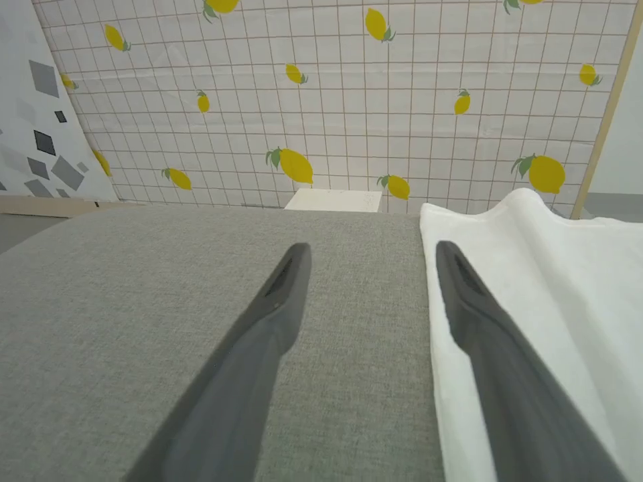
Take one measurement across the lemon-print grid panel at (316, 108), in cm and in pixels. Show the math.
Actual span ≈ 127.4 cm
Opposite edges: (74, 108), (612, 108)
Span in the image = 612 - 74 = 538 px
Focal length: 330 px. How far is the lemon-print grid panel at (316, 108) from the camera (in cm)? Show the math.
Distance = focal length · actual span / span in the image = 330 · 127.4 / 538 = 78.1 cm
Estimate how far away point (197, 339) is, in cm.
18.6
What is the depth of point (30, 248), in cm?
29.7
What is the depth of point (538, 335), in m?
0.176
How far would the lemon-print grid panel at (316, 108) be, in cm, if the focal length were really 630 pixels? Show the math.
Distance = focal length · actual span / span in the image = 630 · 127.4 / 538 = 149.2 cm
